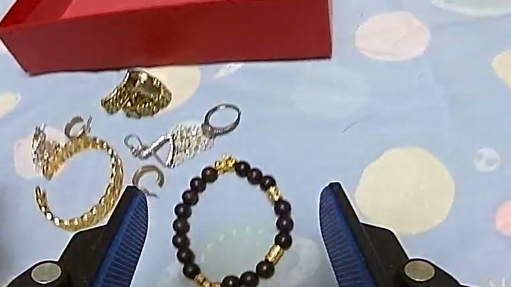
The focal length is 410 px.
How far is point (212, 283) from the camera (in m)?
0.168
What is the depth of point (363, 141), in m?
0.200
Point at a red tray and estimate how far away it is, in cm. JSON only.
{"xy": [178, 46], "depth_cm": 25.4}
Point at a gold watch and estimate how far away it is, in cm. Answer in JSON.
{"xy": [139, 93], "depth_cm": 25.1}
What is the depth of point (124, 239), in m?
0.095
